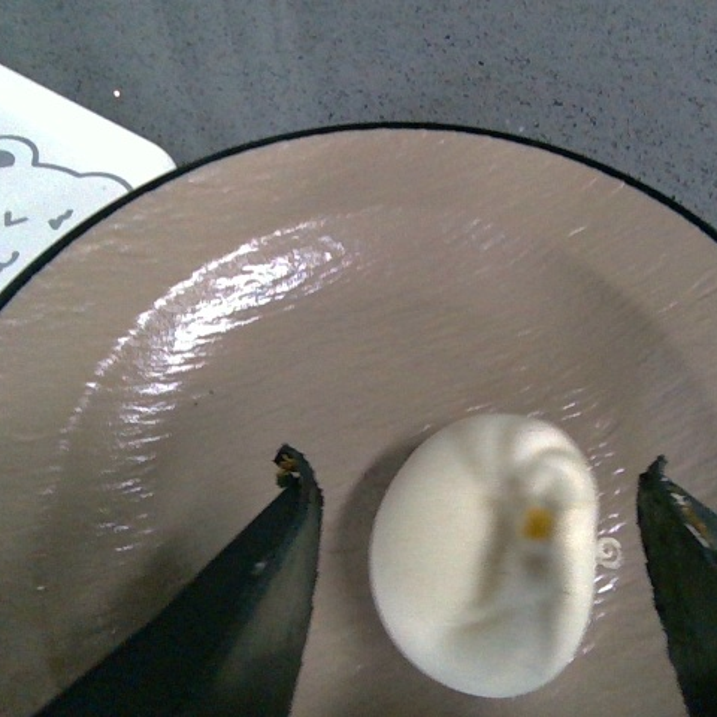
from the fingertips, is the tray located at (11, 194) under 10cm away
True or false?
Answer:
False
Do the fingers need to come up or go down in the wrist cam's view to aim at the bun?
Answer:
Down
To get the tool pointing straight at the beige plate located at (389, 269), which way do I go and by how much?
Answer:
Left by 2cm; up by 0cm
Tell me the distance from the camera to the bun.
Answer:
11cm
